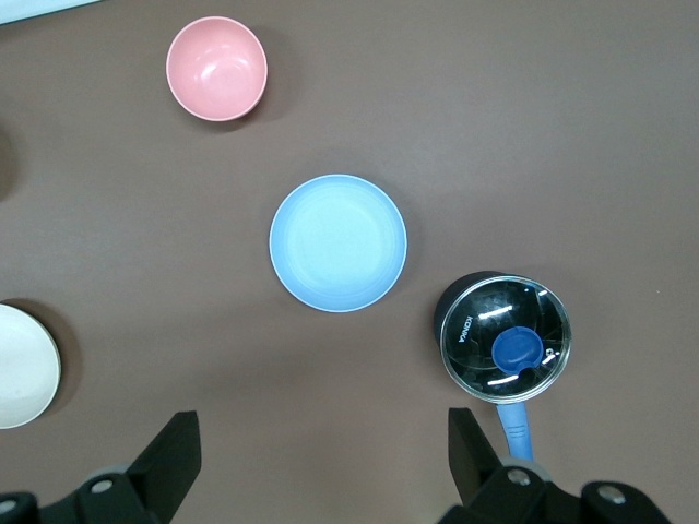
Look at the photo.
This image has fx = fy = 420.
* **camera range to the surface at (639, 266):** 62.5 centimeters
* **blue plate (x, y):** (338, 242)
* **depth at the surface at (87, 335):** 66.1 centimeters
